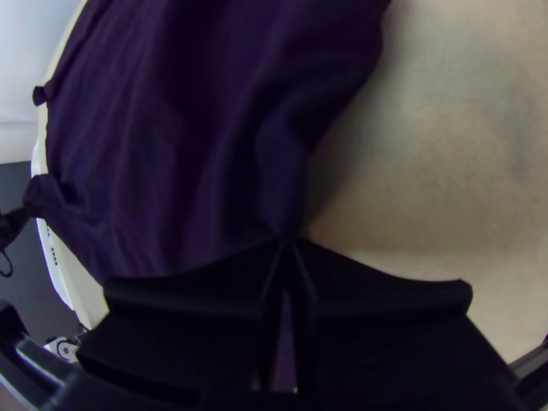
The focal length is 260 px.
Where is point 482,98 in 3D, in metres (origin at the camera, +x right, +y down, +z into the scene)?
(0.076, -0.037, 0.066)

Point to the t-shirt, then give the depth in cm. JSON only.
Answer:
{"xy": [175, 136], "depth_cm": 12.5}

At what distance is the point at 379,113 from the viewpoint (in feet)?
0.292

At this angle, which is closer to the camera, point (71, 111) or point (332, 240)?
point (332, 240)

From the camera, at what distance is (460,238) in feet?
0.268

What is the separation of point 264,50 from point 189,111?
0.167 feet

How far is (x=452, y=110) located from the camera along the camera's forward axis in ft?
0.243

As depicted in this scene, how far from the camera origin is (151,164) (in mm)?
140

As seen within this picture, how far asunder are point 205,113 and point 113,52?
5.35 inches

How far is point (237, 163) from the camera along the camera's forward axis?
0.352 feet

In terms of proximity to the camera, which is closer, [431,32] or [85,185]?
[431,32]

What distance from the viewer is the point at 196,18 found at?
0.104 m

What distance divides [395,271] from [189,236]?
0.351 ft

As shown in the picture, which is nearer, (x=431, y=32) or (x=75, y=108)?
(x=431, y=32)

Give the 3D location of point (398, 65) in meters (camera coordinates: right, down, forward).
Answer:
(0.047, -0.052, 0.080)

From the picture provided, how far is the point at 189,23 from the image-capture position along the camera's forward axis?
106 mm

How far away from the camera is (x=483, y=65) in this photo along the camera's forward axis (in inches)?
2.46

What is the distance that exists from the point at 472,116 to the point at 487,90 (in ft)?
0.041
